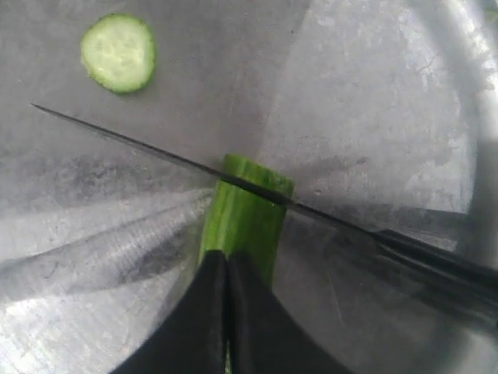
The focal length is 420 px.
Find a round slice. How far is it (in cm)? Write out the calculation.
Location: (117, 45)
Edge pixels: (118, 14), (118, 92)
Span in pixels = 92 − 14 = 78 px
Real span ≈ 2.6 cm
Depth = focal length × real span ÷ span in pixels = 420 × 2.6 ÷ 78 = 14.0 cm
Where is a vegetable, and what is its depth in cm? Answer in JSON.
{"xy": [243, 222], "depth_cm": 13.4}
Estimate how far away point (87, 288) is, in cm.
13.7
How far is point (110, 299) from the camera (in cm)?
13.9
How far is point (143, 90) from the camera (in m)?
0.14
